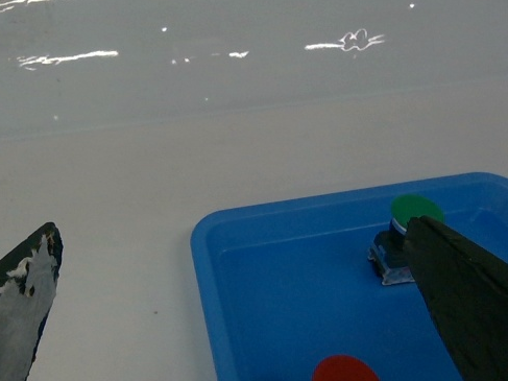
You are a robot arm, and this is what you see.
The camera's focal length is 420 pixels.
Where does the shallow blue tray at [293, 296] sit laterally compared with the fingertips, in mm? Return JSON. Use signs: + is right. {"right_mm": 67}
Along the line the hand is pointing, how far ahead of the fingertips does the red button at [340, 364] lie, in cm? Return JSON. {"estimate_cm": 6.1}
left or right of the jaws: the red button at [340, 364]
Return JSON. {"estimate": "right"}
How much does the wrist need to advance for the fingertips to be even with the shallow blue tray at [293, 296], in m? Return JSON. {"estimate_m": 0.155}
